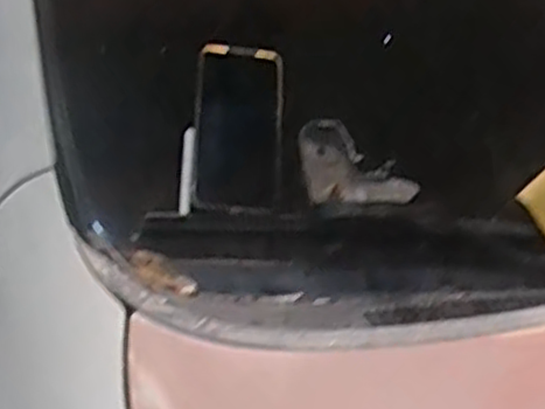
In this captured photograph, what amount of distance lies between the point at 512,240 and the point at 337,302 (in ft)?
0.62

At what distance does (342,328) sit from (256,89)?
9.91 inches

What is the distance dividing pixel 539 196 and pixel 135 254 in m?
0.38

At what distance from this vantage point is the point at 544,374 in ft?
2.02

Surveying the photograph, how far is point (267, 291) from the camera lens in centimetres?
68.1

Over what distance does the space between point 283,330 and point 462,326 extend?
149 mm

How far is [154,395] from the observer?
56.0 cm

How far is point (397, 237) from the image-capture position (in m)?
0.72

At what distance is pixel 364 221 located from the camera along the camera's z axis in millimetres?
716

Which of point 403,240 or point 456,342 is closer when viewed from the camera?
point 456,342

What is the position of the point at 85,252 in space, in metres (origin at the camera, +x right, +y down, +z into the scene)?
(-0.149, 0.039, 0.637)

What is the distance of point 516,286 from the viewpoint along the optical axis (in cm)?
71.7

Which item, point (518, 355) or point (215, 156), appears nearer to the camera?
point (518, 355)

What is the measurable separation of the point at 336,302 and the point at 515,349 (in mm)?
152

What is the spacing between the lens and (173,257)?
68.4 cm

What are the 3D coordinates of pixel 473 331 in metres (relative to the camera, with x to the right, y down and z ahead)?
(0.163, 0.103, 0.648)

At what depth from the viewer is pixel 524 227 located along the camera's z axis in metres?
0.79

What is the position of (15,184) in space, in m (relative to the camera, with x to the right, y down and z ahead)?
(-0.220, -0.017, 0.683)

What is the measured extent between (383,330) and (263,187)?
0.551ft

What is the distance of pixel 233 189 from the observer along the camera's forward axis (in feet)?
2.34
